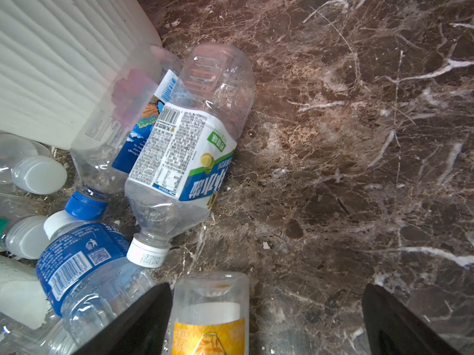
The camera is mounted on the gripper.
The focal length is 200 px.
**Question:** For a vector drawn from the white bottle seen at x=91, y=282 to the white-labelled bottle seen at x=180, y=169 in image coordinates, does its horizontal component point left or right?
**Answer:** Right.

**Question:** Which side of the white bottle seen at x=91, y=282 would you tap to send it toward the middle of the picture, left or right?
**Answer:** Left.

